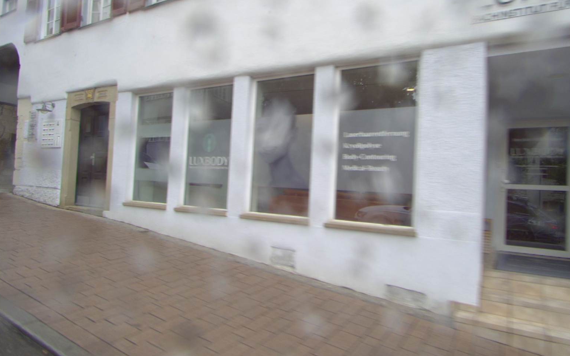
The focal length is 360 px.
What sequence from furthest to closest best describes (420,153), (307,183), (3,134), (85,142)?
1. (3,134)
2. (85,142)
3. (307,183)
4. (420,153)

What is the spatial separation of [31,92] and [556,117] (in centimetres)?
1084

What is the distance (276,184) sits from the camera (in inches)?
213

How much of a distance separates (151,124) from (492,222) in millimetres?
6399

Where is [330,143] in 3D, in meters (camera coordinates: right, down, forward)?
(0.61, -0.45, 4.85)

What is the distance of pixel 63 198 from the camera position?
8186 millimetres

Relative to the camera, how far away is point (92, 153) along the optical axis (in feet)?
26.6

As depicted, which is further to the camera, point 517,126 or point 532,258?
point 517,126

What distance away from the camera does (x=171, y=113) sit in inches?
317

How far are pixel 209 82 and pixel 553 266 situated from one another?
559 centimetres

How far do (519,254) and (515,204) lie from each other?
459cm

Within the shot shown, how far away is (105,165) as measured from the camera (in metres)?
7.86

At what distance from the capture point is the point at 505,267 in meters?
4.40

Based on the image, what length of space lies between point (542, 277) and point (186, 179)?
5.25m

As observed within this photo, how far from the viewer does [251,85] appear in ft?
18.4

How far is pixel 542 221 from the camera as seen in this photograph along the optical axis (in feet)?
30.0

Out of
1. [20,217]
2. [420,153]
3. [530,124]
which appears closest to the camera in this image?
[420,153]

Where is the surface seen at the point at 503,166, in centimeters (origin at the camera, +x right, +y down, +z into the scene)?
(348, -18, 568)

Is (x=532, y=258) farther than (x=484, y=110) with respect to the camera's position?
Yes

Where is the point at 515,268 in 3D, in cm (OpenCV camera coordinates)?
(284, 107, 440)

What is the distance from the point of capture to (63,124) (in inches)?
329

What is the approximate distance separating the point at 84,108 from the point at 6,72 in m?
6.54

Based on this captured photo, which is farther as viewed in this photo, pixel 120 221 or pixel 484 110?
pixel 120 221
